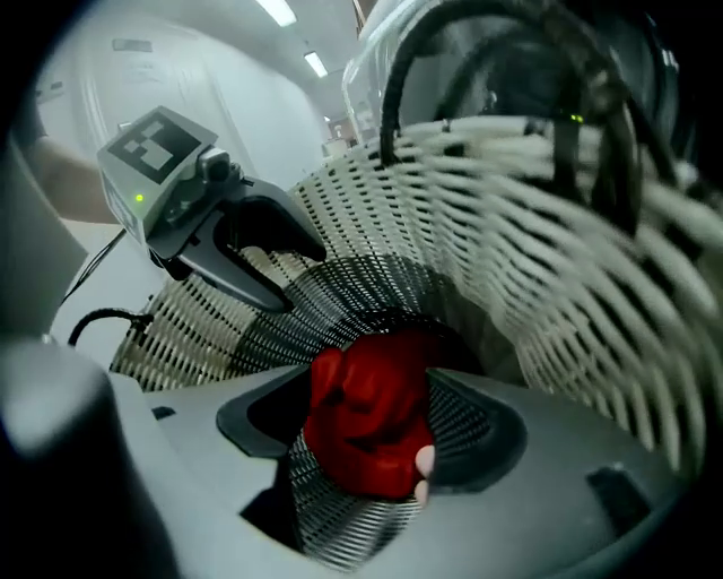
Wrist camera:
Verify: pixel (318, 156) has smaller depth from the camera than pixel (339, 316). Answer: no
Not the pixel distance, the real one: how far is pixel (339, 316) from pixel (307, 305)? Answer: ~0.077 meters
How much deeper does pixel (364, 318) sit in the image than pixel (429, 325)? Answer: ~0.076 meters
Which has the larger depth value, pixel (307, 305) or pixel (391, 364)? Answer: pixel (307, 305)
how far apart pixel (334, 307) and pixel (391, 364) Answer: ~0.170 meters
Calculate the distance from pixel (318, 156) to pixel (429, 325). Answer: ~3.571 meters
